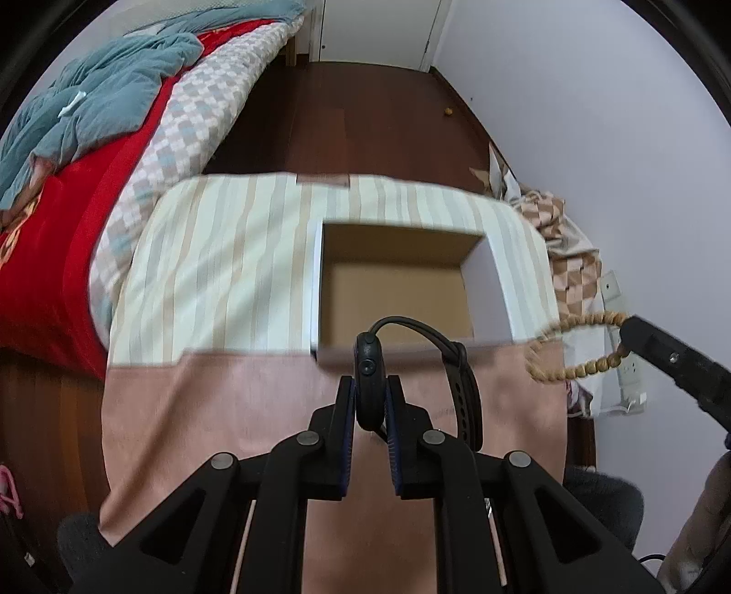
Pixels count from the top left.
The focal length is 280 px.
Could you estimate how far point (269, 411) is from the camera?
Around 24.2 centimetres.
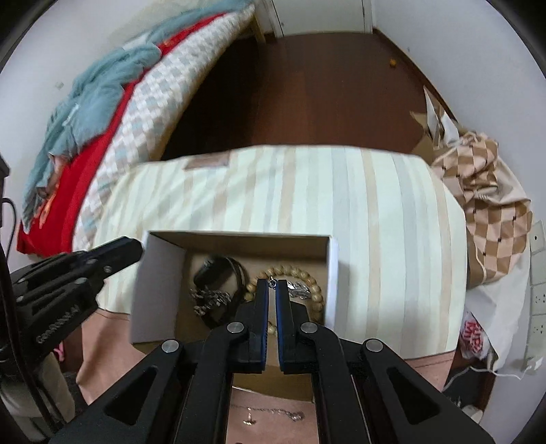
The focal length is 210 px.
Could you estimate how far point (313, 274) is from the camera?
Around 19.9 centimetres.
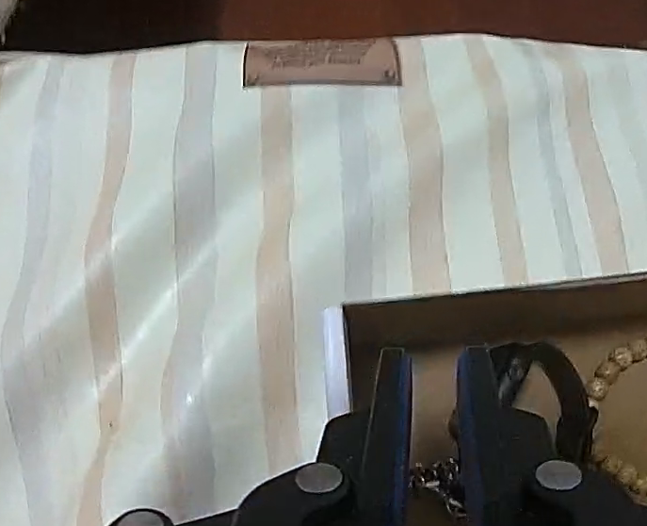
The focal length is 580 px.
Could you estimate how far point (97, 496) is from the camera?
Around 19.6 centimetres.
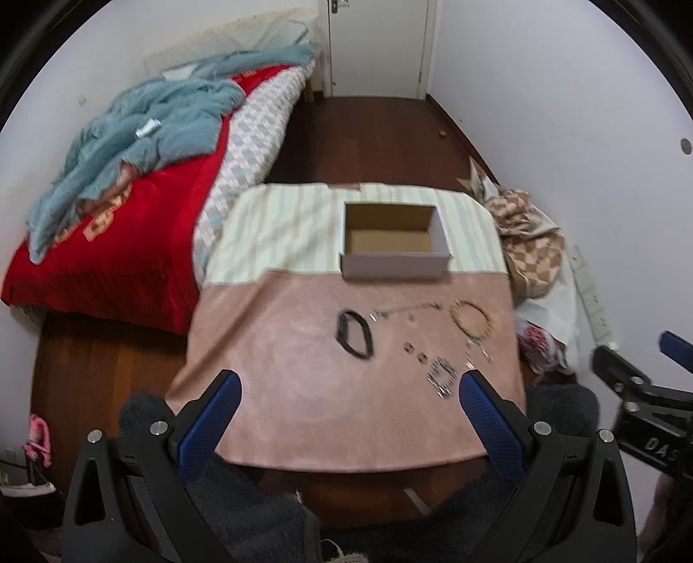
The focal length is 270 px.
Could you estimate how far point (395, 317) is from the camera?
Around 42.4 centimetres.
